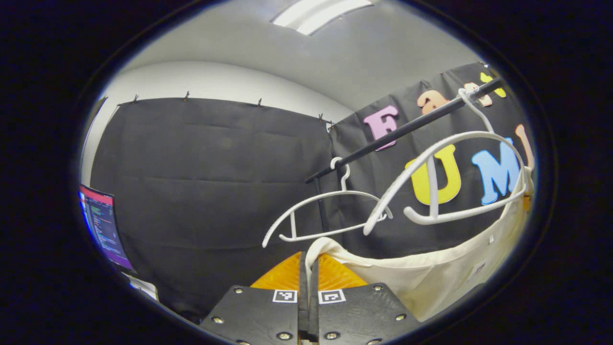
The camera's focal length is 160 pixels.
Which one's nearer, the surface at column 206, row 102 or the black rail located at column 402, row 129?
black rail located at column 402, row 129
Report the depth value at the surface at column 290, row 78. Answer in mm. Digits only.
2181
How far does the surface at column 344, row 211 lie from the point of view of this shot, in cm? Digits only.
96.1
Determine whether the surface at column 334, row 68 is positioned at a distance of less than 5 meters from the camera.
yes
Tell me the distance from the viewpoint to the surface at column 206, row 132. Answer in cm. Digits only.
79.3
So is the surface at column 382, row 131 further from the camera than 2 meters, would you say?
no
